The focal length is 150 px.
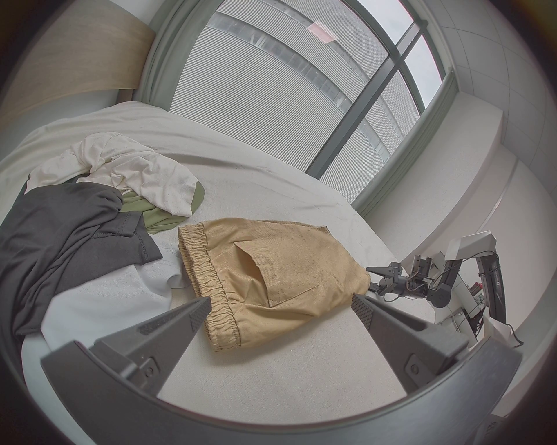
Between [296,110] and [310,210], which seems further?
[296,110]

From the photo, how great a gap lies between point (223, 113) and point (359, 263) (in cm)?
123.4

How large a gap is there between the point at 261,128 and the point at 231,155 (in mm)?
649

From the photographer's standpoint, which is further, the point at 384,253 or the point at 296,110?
the point at 296,110

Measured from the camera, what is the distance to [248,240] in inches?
10.00

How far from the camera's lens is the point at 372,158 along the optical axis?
1.430 metres

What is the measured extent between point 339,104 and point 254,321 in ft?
5.319

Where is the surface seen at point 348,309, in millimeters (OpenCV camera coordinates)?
(157, 195, 291)

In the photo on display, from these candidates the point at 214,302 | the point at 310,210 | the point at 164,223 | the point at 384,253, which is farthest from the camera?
the point at 384,253

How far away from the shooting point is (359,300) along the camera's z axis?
0.082 meters

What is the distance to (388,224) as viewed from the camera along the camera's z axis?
168.9cm

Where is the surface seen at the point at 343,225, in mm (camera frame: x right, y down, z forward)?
(321, 13, 709)

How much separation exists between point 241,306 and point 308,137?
1427 mm

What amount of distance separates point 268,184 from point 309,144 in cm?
99.1

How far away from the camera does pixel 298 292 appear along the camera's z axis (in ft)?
0.673

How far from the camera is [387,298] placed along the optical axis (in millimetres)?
407

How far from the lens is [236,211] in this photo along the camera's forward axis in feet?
1.121

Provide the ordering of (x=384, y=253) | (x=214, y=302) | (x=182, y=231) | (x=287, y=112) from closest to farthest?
(x=214, y=302)
(x=182, y=231)
(x=384, y=253)
(x=287, y=112)

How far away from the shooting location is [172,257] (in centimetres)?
16.8

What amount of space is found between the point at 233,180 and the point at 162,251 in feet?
1.055

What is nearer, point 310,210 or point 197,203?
point 197,203

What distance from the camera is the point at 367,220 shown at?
1905 mm

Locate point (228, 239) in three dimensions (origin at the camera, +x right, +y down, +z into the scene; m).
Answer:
(-0.078, 0.026, 0.229)
